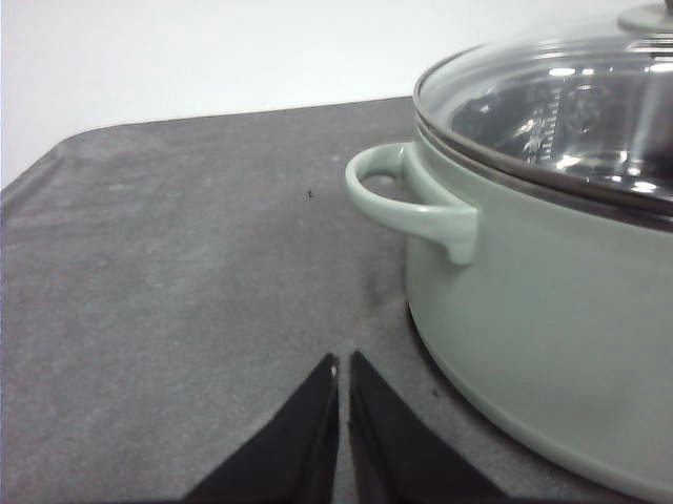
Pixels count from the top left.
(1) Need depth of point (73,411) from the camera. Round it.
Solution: Looks like 27 centimetres.
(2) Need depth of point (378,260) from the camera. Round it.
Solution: Looks like 37 centimetres.
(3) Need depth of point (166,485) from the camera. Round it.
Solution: Looks like 23 centimetres.
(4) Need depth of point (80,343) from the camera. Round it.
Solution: Looks like 32 centimetres.
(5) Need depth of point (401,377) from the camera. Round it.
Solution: Looks like 27 centimetres.
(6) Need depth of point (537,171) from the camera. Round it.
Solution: Looks like 15 centimetres.
